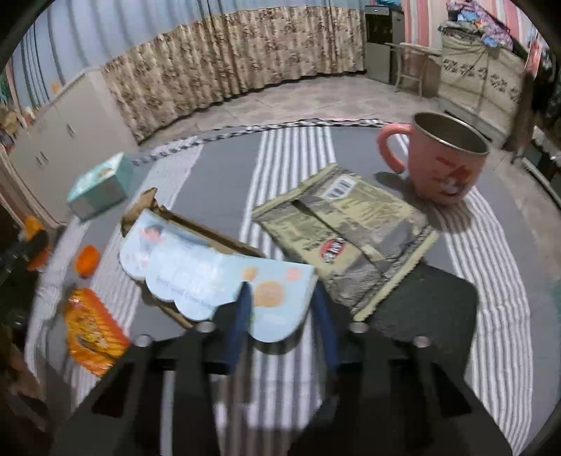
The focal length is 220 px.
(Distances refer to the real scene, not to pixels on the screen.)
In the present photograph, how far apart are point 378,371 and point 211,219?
0.174 m

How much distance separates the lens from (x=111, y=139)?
3.624ft

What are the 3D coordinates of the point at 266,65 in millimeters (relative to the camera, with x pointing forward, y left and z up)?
(1743, 153, 1684)

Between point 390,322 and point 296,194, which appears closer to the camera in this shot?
point 390,322

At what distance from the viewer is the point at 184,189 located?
224mm

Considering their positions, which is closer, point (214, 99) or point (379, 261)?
point (379, 261)

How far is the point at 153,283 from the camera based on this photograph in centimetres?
13.3

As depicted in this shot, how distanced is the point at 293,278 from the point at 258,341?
0.049 m

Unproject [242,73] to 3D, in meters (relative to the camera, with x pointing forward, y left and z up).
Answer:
(1.708, 0.387, 1.543)

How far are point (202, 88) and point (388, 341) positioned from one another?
2247 millimetres

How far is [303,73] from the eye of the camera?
1963 mm

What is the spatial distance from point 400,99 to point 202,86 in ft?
6.107

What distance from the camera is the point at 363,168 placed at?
0.202 metres

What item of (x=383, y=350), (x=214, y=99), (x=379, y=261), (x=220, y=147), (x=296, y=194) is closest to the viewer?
(x=383, y=350)

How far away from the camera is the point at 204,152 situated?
0.875ft

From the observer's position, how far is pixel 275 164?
0.733 ft

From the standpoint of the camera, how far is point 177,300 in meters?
0.127

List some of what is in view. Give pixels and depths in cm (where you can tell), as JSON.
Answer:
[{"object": "small orange cap", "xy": [88, 260]}, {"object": "pale blue scalloped paper wrapper", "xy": [210, 270], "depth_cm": 13.6}, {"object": "olive foil packet", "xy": [351, 228], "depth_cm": 14.1}, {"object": "pink mug", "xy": [445, 160], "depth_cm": 12.0}, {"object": "dark flat case", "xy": [428, 298], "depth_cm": 10.2}]
